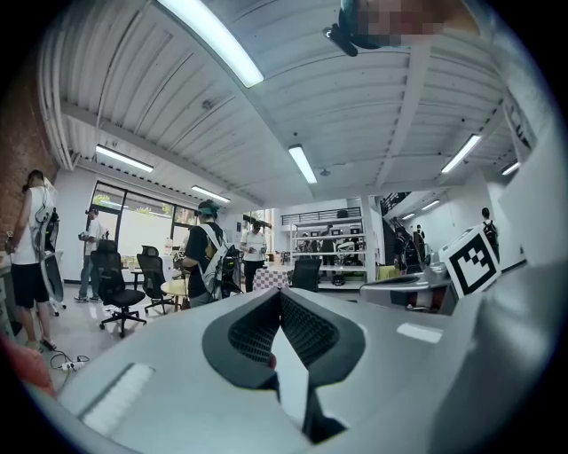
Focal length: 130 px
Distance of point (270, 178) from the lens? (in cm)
approx. 325 cm
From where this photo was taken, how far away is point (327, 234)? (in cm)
approx. 348 cm
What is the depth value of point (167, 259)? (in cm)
approx. 312 cm
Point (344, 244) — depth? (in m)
approx. 3.12 m
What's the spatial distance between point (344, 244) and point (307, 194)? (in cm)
approx. 191 cm
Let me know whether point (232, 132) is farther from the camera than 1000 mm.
yes
